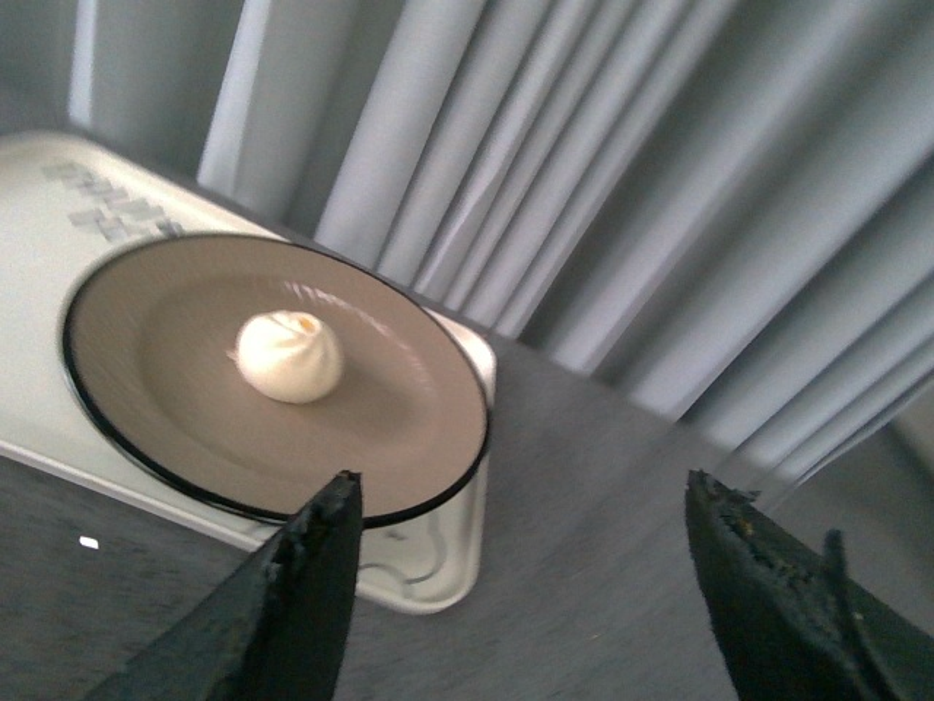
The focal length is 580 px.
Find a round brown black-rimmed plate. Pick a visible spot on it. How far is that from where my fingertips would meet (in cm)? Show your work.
Where the fingertips would meet: at (513, 488), depth ≈ 10.0 cm
Round brown black-rimmed plate: at (153, 320), depth ≈ 31.2 cm
Ahead = object depth - fingertip depth = 31.2 - 10.0 = 21.2 cm
Right of the fingertips ≈ -17.7 cm
Down from the fingertips ≈ -4.2 cm
Straight-line distance = √(ahead² + right² + down²) = √(21.2² + (-17.7)² + (-4.2)²) = 27.9 cm
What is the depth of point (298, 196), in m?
0.548
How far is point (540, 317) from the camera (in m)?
0.583
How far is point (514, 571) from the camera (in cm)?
34.6
